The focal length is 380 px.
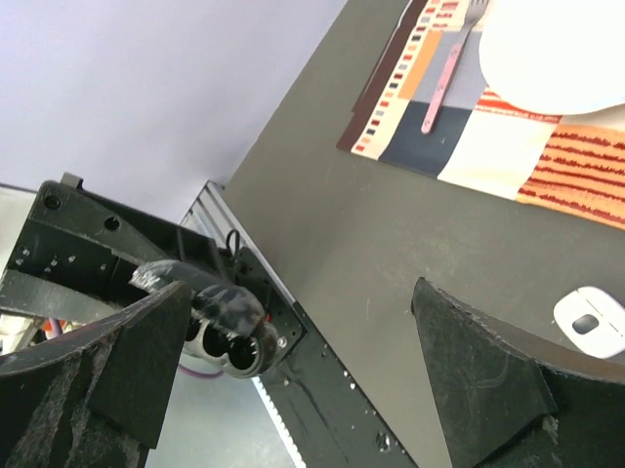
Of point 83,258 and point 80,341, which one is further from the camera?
point 83,258

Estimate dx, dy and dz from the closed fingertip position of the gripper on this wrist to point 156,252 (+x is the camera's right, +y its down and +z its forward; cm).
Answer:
(-7.8, -1.2, 5.2)

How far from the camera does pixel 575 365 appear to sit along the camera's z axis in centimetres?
7.3

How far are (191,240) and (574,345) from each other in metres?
0.32

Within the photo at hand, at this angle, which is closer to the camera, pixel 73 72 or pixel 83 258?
pixel 83 258

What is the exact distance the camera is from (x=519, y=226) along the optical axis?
0.38m

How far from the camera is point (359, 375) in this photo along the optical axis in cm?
44.4

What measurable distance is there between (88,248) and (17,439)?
0.18 m

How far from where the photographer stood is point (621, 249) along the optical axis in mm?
318

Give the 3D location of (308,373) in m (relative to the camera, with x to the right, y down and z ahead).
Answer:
(-0.005, 0.175, 0.488)

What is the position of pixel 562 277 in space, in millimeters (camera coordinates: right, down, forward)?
(225, 36, 340)

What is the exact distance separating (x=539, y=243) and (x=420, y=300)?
0.28 m

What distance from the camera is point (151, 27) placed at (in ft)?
1.85

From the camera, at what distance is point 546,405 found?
0.222ft

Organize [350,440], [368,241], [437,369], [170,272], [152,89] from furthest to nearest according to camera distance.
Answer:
[152,89] → [368,241] → [350,440] → [170,272] → [437,369]

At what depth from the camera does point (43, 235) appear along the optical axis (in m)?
0.21

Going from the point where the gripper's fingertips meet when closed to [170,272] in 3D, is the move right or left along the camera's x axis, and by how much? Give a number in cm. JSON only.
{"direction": "left", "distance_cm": 5.9}

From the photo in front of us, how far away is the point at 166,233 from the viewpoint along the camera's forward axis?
24.0 centimetres

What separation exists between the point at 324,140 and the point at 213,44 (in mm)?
248

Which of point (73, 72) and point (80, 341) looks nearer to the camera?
point (80, 341)

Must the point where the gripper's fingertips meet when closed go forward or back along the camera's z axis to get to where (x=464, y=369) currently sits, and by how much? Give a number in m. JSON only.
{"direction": "back", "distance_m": 0.046}

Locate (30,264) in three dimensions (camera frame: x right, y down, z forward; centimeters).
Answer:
(-15.5, 1.5, 20.8)

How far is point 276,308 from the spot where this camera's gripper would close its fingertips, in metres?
0.41

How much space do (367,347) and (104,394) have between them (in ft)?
1.28

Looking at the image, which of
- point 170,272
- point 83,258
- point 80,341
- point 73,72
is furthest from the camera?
point 73,72

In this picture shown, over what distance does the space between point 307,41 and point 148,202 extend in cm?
42.2

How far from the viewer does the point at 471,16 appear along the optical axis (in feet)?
1.54
